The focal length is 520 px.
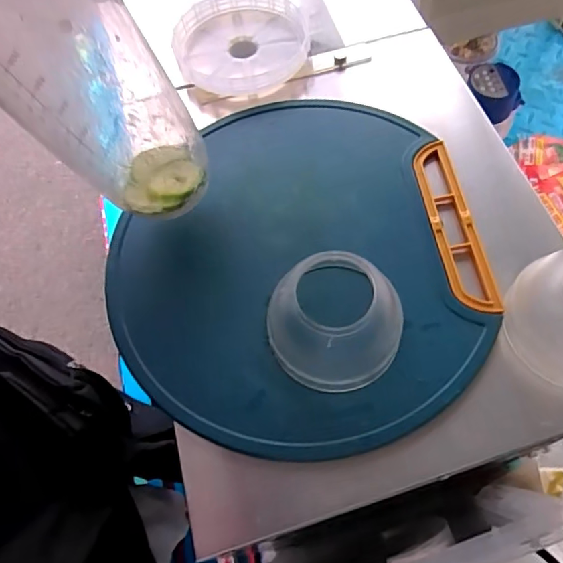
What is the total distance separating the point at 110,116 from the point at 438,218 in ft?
0.804

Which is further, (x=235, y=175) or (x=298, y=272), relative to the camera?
(x=235, y=175)

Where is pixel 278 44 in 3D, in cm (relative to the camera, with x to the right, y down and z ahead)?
(-0.3, -22.4, 47.5)

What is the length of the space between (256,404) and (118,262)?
5.89 inches

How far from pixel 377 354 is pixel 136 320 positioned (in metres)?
0.169

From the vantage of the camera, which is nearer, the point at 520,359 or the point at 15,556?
the point at 15,556

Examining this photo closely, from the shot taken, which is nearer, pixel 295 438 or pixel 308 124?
pixel 295 438

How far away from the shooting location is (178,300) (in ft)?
1.254

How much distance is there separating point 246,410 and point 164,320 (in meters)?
0.087

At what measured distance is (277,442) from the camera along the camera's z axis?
0.332 metres

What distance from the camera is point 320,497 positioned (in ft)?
1.055

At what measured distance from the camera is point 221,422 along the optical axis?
1.111ft

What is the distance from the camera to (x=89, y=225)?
4.924ft

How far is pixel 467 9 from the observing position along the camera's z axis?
1.934ft

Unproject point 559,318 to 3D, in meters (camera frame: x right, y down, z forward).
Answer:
(0.174, 0.023, 0.320)

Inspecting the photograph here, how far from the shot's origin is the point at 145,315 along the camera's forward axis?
14.83 inches

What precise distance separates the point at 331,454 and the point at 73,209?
138.3cm

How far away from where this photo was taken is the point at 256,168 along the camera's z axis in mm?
419

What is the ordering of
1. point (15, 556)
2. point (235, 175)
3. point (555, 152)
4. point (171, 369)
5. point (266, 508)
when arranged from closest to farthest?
point (15, 556)
point (266, 508)
point (171, 369)
point (235, 175)
point (555, 152)

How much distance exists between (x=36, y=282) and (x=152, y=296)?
122.7 cm

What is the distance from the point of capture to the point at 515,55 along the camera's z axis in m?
0.960

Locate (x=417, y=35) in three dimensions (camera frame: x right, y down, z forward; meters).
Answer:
(0.131, -0.238, 0.475)

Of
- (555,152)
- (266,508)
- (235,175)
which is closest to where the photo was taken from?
(266,508)
